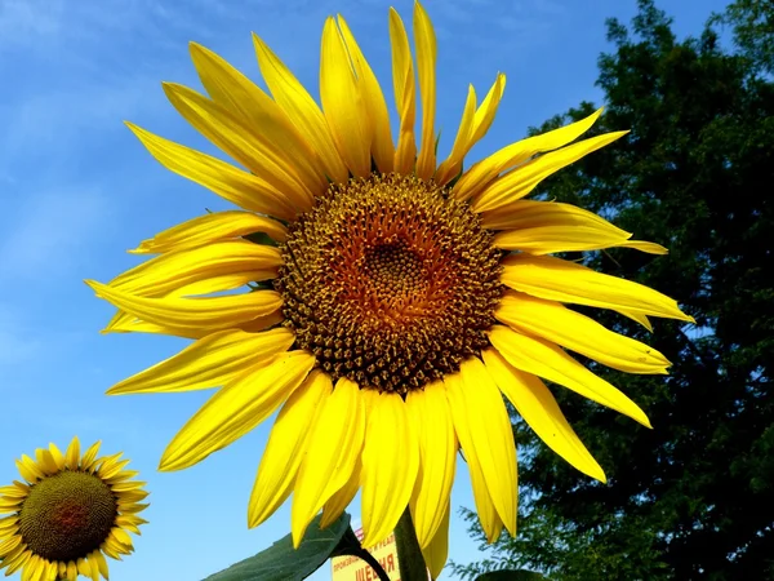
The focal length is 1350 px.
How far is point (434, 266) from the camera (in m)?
0.712
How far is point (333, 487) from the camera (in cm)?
60.6
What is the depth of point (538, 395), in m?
0.650
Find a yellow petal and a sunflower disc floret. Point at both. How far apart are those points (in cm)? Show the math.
Yellow petal: pixel (192, 309), depth ≈ 63.4 cm
Sunflower disc floret: pixel (388, 283), depth ≈ 70.1 cm
Offset in the image plane ≈ 9.3 cm
Depth offset = 70.1 - 63.4 = 6.7 cm
Straight-line distance = √(offset in the image plane² + depth offset²) = √(9.3² + 6.7²) = 11.5 cm
